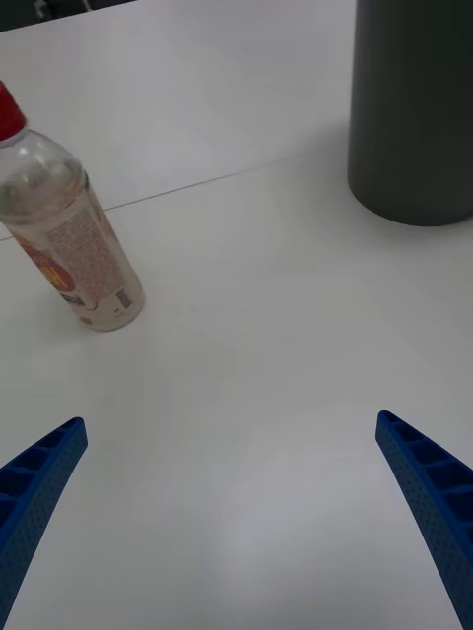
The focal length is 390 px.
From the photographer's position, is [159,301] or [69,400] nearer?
[69,400]

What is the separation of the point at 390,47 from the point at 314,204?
0.161 metres

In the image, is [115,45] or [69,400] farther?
[115,45]

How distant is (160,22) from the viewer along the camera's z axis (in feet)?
2.386

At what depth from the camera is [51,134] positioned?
56.3cm

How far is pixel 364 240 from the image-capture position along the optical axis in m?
0.396

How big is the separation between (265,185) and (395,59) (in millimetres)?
187

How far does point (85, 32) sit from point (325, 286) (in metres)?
0.737

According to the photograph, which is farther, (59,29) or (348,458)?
(59,29)

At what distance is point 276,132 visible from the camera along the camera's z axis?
0.508 metres

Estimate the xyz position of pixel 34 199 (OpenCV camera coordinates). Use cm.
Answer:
(-12.5, -7.4, 24.0)

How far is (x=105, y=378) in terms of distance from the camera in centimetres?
34.2

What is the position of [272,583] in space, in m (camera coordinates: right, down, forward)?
(0.025, 0.175, 0.252)

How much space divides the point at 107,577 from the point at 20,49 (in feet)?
2.929

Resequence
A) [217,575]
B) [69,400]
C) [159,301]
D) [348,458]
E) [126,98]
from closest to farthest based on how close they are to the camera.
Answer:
[217,575] → [348,458] → [69,400] → [159,301] → [126,98]

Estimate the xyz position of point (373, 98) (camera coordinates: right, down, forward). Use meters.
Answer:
(0.122, -0.191, 0.336)

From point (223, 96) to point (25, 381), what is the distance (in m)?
0.474

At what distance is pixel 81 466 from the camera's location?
30.3 cm

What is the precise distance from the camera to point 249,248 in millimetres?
405

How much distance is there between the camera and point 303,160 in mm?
472

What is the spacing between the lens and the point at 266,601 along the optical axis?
24.7cm

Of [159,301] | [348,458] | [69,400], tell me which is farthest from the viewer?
[159,301]

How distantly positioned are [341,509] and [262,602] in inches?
3.11
